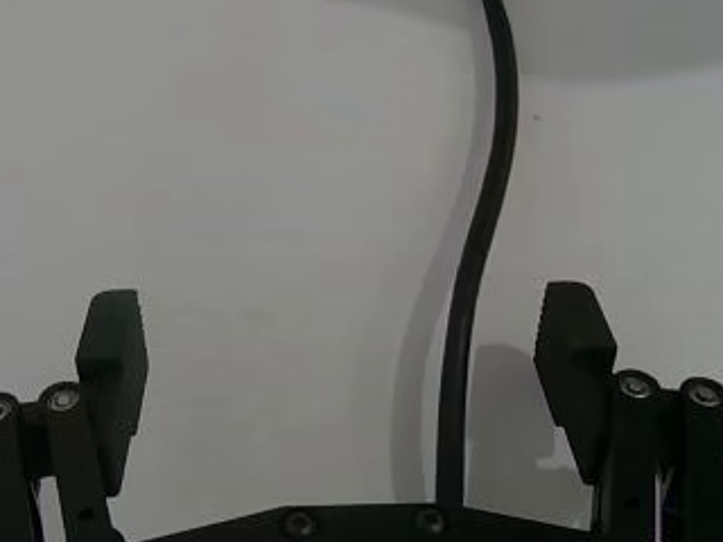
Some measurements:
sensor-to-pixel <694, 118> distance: 9.0 inches
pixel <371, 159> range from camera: 9.0 inches
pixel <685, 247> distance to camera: 8.3 inches
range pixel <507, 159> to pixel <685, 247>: 1.8 inches
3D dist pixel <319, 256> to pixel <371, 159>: 1.2 inches
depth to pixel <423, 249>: 8.5 inches
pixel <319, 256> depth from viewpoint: 8.4 inches
